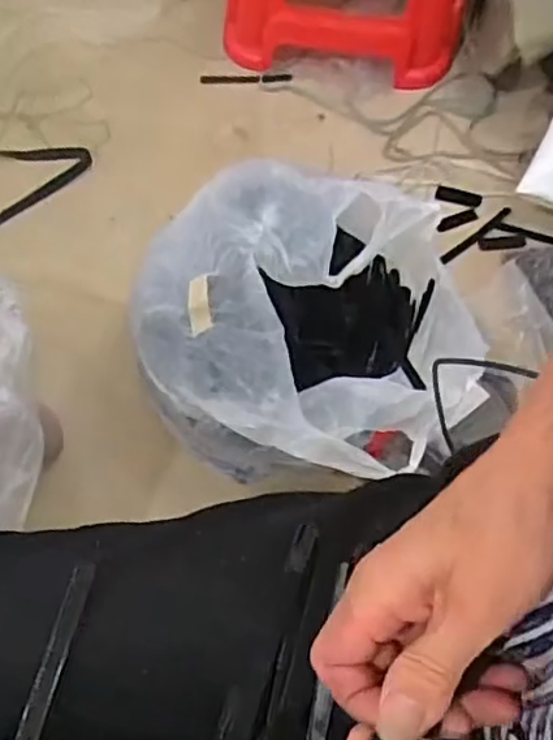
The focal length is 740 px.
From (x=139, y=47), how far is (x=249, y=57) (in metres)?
0.15

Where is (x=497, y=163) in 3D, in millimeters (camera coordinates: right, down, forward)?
(284, -264, 1028)

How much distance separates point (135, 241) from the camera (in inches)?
36.76

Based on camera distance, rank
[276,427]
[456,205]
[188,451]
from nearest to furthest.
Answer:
[276,427]
[188,451]
[456,205]

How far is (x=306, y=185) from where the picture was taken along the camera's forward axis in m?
0.67

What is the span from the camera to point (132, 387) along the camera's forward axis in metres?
0.85

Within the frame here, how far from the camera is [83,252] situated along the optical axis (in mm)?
918

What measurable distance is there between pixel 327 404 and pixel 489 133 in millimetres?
558

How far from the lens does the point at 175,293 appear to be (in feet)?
2.20

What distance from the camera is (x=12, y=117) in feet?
3.24

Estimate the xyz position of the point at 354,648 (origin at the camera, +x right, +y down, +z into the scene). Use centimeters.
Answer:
(2.9, 10.4, 27.0)

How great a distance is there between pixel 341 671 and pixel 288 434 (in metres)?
0.37

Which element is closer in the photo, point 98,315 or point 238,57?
point 98,315

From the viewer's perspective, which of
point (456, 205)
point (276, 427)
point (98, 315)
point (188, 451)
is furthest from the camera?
point (456, 205)

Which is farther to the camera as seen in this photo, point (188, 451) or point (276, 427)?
point (188, 451)

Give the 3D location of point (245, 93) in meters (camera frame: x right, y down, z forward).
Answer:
(-0.048, -0.374, 1.051)

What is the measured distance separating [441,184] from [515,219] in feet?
0.35

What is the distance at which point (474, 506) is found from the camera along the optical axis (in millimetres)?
268

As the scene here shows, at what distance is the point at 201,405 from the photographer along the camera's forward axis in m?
0.66

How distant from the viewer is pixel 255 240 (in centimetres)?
64.5

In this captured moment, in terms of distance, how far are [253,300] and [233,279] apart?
2.8 centimetres

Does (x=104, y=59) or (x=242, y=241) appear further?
(x=104, y=59)

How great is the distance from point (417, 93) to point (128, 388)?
579mm
